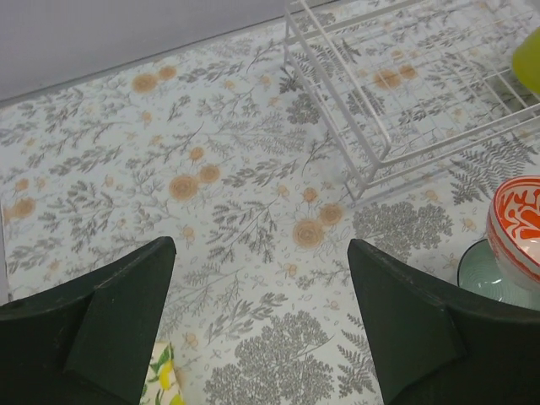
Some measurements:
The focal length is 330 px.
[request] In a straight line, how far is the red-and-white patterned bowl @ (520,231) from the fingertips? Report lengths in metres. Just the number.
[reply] 0.271
